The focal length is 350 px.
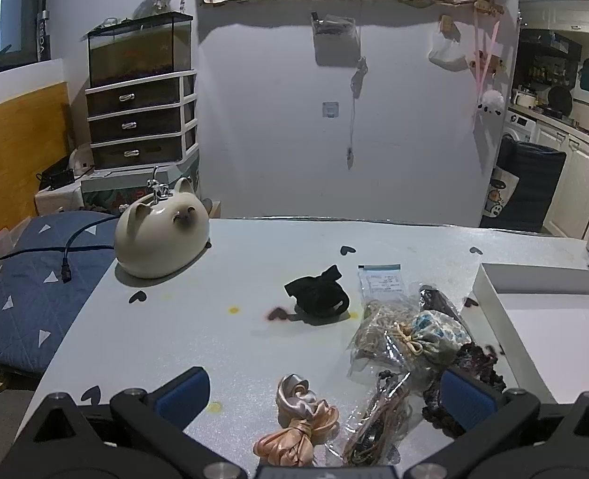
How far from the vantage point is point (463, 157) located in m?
1.213

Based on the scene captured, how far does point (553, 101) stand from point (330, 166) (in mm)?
2540

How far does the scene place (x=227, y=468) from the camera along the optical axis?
57 millimetres

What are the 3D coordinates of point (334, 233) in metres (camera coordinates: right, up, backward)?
(0.075, 0.011, -0.653)

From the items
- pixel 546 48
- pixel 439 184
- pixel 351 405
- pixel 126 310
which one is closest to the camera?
pixel 351 405

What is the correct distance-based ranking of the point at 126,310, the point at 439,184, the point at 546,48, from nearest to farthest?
the point at 126,310, the point at 439,184, the point at 546,48

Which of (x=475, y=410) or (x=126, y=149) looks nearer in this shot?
(x=475, y=410)

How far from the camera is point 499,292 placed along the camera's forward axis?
496mm

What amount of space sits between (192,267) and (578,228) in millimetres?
2397

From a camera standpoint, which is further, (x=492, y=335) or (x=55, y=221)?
(x=55, y=221)

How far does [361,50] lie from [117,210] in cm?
93.4

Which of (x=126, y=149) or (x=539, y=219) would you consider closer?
(x=126, y=149)

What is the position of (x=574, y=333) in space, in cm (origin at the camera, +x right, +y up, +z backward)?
(43.8, -13.2, -40.3)

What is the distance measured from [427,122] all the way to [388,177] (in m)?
0.261

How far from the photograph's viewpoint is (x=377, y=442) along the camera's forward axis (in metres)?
0.278

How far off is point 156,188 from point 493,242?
645 millimetres

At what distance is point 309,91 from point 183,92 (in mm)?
424

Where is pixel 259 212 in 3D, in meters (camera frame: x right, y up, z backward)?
(-0.138, 0.107, -1.368)

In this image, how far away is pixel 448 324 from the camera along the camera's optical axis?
35.8 centimetres

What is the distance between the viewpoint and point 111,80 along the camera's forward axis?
0.915 metres

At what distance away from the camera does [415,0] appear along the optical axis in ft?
3.019

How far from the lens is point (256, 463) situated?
276 mm

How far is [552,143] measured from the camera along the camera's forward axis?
2032 millimetres
